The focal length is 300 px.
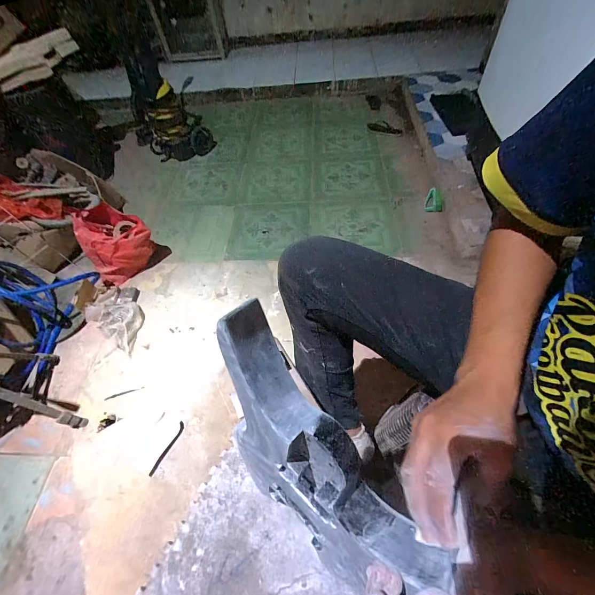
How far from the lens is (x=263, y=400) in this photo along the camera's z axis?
0.906 ft

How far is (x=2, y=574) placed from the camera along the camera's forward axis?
0.791 metres

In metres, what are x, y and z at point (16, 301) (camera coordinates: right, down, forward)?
(-1.011, 0.014, 1.092)

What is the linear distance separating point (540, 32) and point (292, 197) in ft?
3.373

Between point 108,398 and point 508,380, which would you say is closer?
point 508,380

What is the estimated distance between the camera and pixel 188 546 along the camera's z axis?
18.54 inches

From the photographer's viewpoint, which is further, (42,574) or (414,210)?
(414,210)

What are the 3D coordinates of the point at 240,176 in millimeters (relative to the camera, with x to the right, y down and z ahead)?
(-308, -649, 1627)

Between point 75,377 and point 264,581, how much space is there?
0.990m

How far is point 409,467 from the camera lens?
0.867 feet

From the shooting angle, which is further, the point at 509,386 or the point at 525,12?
the point at 525,12

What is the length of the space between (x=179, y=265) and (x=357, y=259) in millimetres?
1074

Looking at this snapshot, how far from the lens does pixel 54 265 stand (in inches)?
51.18

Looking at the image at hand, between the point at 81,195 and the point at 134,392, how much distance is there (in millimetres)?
922

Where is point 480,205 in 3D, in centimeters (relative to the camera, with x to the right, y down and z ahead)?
(76.0, -38.2, 125.7)

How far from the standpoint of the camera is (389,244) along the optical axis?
1.346 metres

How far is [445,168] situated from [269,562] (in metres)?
1.607

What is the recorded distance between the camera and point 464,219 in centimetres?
123.4

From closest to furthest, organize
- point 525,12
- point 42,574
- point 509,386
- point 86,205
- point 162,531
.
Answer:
point 509,386 → point 162,531 → point 42,574 → point 525,12 → point 86,205

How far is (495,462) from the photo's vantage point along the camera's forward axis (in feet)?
0.868

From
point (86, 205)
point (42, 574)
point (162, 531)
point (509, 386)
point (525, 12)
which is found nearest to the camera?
point (509, 386)

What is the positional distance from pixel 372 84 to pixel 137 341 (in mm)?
1823

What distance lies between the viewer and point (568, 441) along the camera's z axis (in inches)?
12.09
